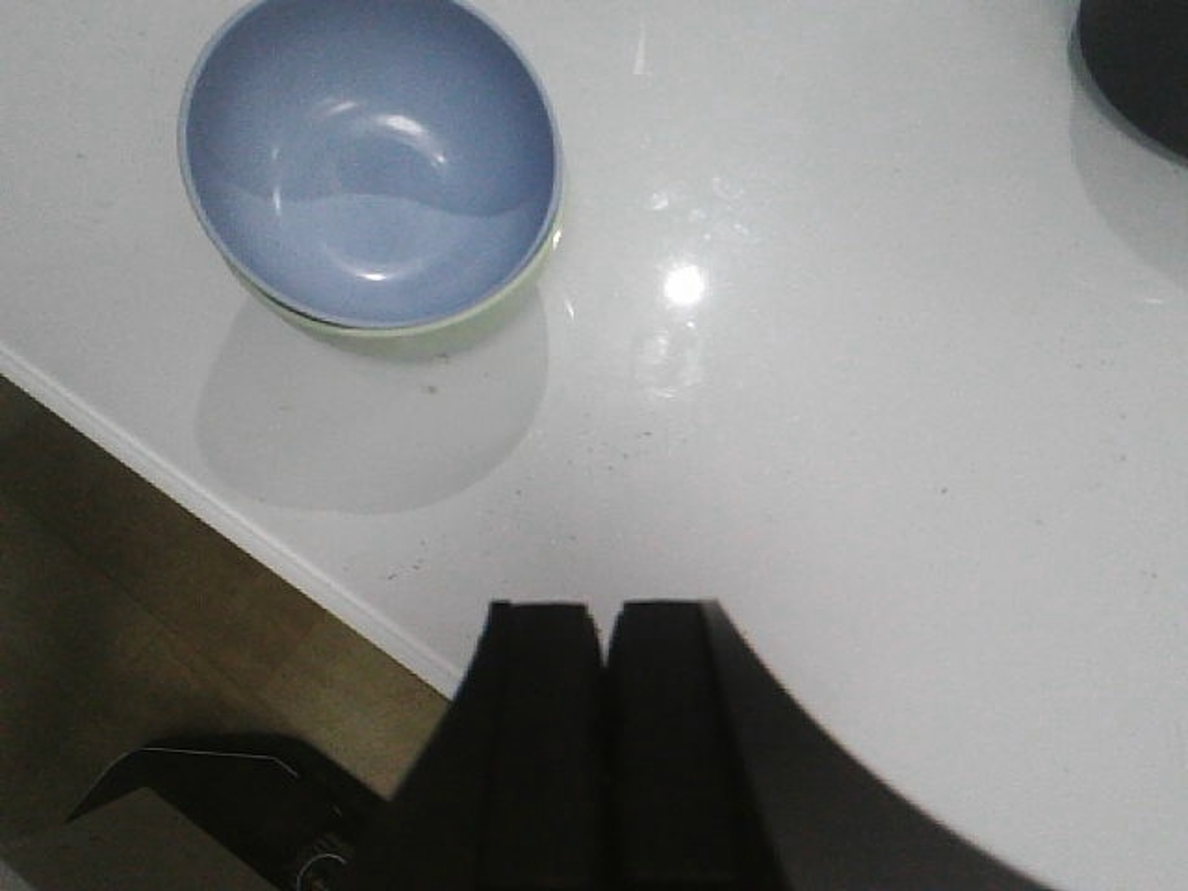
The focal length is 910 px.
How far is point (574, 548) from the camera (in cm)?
35.2
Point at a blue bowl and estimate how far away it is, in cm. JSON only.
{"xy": [368, 147], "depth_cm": 38.5}
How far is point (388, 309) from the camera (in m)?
0.372
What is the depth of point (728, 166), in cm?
42.7
